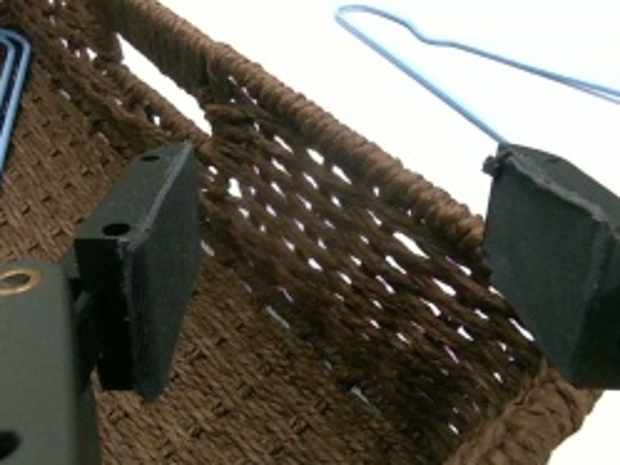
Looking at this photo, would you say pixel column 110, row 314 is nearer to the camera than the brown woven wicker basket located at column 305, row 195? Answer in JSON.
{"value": true}

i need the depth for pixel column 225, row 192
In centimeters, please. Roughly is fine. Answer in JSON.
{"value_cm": 22}

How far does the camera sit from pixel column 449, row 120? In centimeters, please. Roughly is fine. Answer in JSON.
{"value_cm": 33}

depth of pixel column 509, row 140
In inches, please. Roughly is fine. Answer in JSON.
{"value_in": 13}

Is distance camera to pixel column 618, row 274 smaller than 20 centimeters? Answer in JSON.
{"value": true}

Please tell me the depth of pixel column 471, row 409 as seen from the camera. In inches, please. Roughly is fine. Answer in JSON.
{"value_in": 6}

